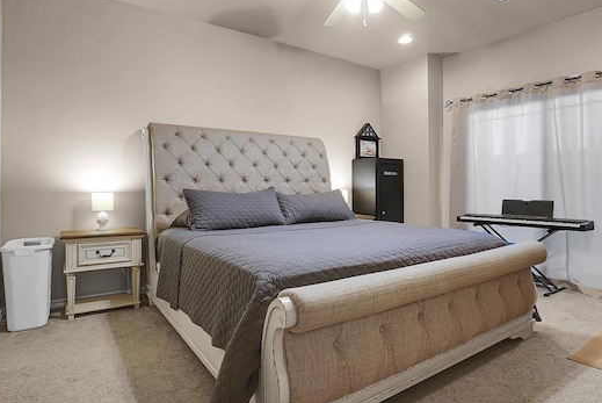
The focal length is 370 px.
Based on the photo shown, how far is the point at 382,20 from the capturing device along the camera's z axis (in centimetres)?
345

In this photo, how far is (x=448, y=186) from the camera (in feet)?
14.3

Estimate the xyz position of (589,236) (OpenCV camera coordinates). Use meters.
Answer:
(2.58, 0.31, 3.19)

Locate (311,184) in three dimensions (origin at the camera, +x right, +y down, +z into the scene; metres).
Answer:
(0.12, -0.19, 3.96)

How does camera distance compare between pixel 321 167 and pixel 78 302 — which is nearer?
pixel 78 302

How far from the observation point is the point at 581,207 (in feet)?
10.6

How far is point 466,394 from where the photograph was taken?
169 centimetres

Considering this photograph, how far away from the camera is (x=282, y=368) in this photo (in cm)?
129

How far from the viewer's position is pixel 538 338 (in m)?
2.28

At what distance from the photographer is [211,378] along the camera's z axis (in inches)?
75.3

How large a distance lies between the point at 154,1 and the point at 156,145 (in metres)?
1.23

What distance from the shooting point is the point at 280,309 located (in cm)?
125

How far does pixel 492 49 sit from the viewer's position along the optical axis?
3924mm

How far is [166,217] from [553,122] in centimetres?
362

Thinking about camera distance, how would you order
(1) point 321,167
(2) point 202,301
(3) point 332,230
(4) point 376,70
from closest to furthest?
1. (2) point 202,301
2. (3) point 332,230
3. (1) point 321,167
4. (4) point 376,70

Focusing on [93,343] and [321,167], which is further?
[321,167]

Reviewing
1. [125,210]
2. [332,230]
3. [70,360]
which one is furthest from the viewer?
[125,210]

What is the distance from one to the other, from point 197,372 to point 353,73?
12.7 ft

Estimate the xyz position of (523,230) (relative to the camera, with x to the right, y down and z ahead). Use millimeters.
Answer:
(2278, 296, 3699)

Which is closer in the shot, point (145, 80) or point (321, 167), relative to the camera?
point (145, 80)

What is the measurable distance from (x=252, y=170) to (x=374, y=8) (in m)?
1.78

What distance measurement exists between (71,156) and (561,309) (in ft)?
13.3

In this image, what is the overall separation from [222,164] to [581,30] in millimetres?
3506
